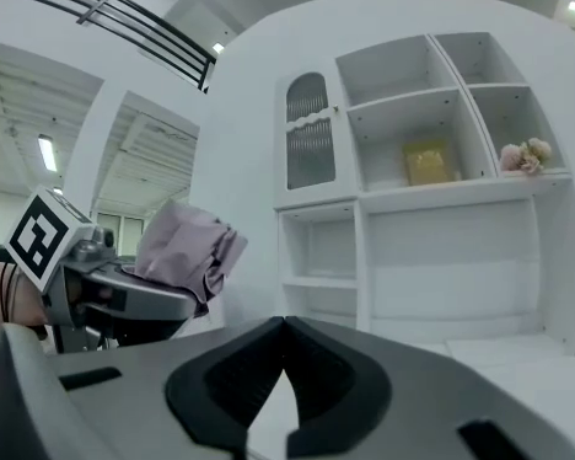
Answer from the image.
<question>farther from camera: the surface at (200, 144) or the surface at (293, 60)?</question>
<answer>surface at (200, 144)</answer>
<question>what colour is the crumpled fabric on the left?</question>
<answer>light greyish purple</answer>
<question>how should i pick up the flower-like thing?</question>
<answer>grip it gently so the soft petal-like parts don't get crushed.</answer>
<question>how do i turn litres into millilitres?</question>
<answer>multiply the number of litres by 1000.</answer>
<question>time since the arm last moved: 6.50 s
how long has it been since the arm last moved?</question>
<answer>6.50 s</answer>
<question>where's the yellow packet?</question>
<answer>on a shelf of the white cabinet</answer>
<question>Is it more than 0.32 m from the camera to the spot at pixel (187, 250)?</question>
<answer>No</answer>
